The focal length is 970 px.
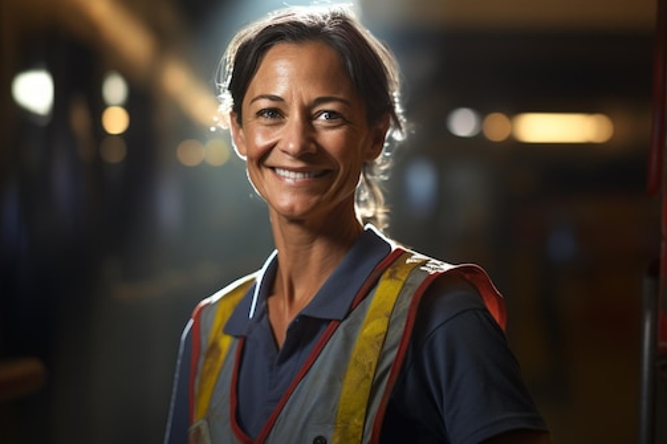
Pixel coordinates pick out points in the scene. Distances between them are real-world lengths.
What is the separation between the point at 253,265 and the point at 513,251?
4.92 ft

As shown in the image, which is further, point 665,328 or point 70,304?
point 70,304

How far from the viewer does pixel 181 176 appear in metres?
2.68

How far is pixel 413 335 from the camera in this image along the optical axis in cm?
70

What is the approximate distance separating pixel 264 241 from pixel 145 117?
109 cm

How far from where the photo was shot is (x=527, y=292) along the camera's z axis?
142 inches

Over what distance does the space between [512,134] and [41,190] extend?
2.52 meters

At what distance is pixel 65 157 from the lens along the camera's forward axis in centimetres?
215

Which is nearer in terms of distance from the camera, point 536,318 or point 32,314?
point 32,314

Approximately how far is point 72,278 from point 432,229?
1.33 meters

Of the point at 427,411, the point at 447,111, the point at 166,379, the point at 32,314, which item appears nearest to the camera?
the point at 427,411

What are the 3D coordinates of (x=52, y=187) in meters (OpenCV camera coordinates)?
(-0.63, -0.08, 2.16)

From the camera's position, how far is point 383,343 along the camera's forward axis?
70 cm

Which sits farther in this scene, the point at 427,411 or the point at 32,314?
the point at 32,314

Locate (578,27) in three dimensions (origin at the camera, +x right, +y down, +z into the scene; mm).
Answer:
(805, -640, 3174)

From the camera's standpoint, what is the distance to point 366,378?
70 cm

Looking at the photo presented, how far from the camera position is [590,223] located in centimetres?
389

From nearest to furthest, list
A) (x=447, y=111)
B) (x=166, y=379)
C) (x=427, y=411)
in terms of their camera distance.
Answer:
1. (x=427, y=411)
2. (x=166, y=379)
3. (x=447, y=111)

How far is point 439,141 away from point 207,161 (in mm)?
887

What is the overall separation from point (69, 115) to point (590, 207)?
7.63ft

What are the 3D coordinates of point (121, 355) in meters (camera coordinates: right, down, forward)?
(-0.56, 0.35, 2.53)

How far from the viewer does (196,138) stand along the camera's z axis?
265 centimetres

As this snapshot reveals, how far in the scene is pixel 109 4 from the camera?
2411 millimetres
